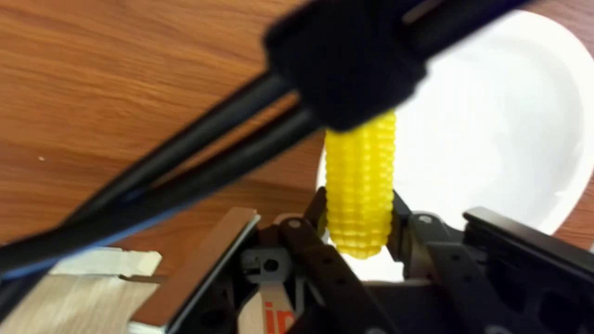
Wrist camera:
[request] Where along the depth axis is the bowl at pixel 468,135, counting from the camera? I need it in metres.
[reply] 0.283 metres
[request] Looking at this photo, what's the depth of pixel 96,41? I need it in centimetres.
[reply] 23.9 centimetres
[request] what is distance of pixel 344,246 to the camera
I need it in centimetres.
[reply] 15.1 centimetres
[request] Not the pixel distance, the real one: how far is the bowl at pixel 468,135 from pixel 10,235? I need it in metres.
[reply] 0.385 metres
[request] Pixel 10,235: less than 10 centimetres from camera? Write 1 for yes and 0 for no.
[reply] 0
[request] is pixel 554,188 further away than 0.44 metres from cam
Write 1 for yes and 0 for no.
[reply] 0
